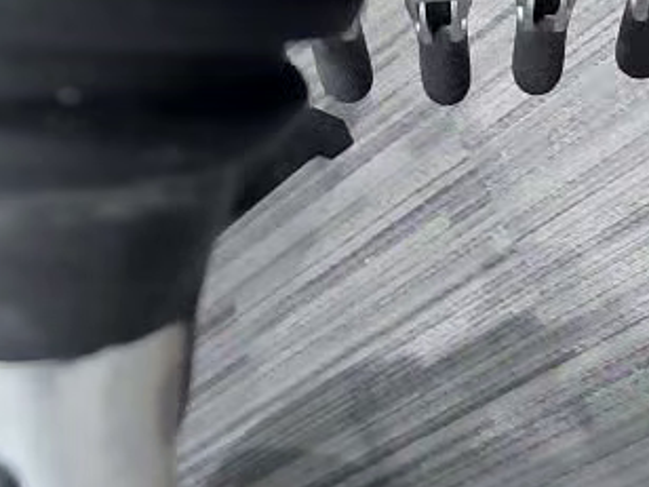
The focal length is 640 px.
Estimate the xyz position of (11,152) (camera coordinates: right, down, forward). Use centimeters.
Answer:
(-2.4, -0.7, 5.4)

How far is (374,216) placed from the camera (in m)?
0.76

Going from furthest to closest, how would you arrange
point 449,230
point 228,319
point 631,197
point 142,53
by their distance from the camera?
point 228,319
point 449,230
point 631,197
point 142,53

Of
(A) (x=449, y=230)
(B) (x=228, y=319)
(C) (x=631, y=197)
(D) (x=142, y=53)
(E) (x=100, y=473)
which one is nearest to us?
(D) (x=142, y=53)

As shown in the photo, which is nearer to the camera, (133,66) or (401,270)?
(133,66)

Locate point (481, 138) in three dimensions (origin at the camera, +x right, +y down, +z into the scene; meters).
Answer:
(0.176, -0.118, 0.692)

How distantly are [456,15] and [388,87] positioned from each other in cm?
62.7

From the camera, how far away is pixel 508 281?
660 mm

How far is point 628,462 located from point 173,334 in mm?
619

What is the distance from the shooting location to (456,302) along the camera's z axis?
0.69 m

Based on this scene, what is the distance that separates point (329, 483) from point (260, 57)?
0.77m

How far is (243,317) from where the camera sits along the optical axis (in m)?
0.86

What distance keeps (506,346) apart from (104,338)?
2.080ft

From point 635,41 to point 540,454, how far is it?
1.819 feet

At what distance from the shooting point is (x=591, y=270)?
61.2cm

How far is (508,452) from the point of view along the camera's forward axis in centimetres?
64.6

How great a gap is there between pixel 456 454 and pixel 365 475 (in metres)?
0.12

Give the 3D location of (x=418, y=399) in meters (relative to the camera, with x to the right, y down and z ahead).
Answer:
(0.105, 0.172, 0.710)

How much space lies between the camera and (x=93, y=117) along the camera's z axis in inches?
2.18

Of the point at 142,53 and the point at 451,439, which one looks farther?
the point at 451,439

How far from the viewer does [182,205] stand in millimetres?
63

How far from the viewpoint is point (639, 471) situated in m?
0.57
